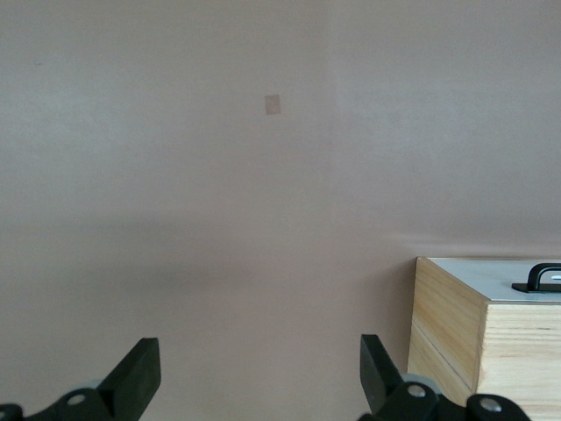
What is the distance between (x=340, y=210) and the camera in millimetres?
568

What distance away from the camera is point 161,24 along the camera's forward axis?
52.1cm

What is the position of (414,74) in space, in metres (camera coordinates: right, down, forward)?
(0.208, -0.221, 0.536)

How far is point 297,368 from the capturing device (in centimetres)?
61.1

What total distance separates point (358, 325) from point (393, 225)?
0.614ft

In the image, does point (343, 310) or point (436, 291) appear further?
point (343, 310)

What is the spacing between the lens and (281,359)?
0.608 m

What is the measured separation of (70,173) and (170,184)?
0.543 feet

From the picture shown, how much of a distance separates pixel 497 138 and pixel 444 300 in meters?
0.284

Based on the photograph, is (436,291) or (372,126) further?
(372,126)

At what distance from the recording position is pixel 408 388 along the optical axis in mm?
104

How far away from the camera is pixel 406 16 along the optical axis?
0.522 m

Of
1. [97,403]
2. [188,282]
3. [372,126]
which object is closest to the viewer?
[97,403]

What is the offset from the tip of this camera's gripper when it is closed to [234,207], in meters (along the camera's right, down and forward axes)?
(-0.071, -0.074, 0.401)

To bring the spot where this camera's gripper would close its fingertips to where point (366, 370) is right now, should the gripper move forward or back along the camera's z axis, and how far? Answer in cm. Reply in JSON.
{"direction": "back", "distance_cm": 2.7}

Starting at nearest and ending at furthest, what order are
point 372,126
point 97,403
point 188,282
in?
point 97,403, point 372,126, point 188,282

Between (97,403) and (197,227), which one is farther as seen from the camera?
(197,227)

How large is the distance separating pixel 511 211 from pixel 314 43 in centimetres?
43.0

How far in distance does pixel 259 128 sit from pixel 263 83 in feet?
0.228

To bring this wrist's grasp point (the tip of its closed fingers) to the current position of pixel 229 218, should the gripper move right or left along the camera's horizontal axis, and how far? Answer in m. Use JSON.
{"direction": "left", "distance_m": 0.080}

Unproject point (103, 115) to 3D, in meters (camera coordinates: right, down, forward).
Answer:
(-0.288, -0.159, 0.541)

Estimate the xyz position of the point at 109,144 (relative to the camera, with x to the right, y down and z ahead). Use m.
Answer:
(-0.283, -0.114, 0.548)

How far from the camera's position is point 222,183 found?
22.03 inches

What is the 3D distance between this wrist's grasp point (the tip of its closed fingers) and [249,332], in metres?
0.462

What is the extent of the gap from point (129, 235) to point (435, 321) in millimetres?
507

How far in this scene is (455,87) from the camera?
0.539m

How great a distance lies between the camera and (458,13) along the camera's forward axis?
52.2cm
